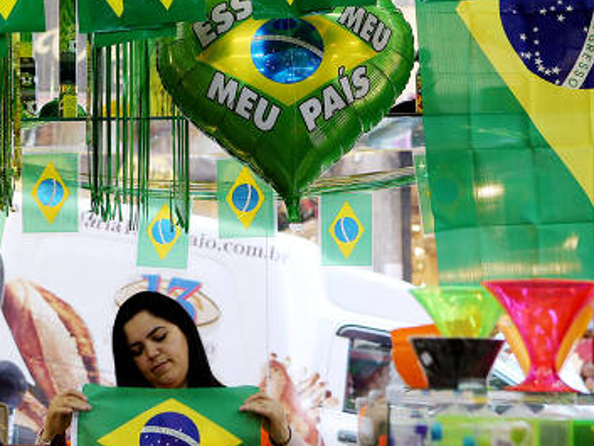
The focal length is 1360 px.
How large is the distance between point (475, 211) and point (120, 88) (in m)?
1.27

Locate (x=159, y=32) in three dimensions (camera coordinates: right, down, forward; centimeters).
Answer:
(-36, -50, 350)

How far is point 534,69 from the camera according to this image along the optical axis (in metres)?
4.62

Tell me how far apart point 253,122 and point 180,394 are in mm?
875

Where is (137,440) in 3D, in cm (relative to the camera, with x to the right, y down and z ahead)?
(-41, 56, 353)

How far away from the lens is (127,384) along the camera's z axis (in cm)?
416

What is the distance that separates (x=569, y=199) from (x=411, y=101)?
40.5 inches

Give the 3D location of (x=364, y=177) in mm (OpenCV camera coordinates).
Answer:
(305, -207, 6160)

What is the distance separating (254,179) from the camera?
6.23m

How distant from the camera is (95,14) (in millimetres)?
3488

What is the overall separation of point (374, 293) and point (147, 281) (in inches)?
48.8

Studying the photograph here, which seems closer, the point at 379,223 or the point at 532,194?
the point at 532,194

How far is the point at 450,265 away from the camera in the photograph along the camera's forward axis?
4628 millimetres

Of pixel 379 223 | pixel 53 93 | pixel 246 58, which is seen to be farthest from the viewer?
pixel 379 223

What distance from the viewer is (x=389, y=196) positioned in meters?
6.92

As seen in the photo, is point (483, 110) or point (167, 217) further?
point (167, 217)

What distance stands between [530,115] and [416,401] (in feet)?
8.67

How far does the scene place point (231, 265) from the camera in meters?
7.32

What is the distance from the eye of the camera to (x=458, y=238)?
4648 millimetres

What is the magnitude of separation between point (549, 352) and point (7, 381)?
17.9 ft

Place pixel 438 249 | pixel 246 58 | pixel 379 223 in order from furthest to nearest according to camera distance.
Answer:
pixel 379 223 → pixel 438 249 → pixel 246 58

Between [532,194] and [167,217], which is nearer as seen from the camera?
[532,194]

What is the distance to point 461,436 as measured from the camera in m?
2.13
